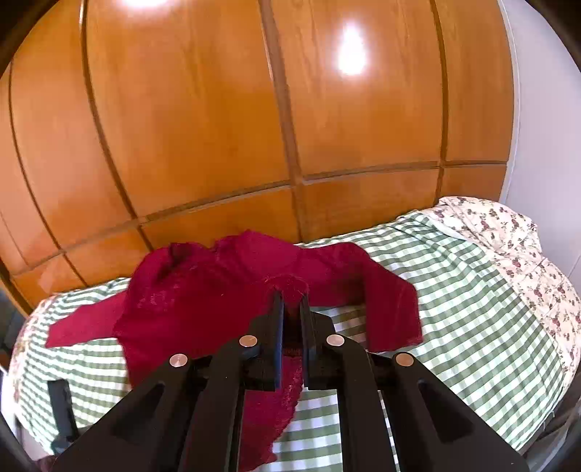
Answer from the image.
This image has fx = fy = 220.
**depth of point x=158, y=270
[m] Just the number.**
0.436

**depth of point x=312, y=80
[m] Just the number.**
0.331

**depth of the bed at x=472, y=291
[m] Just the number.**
0.319

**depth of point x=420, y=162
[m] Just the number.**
0.459

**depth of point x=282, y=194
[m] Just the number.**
0.470

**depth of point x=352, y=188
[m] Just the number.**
0.482

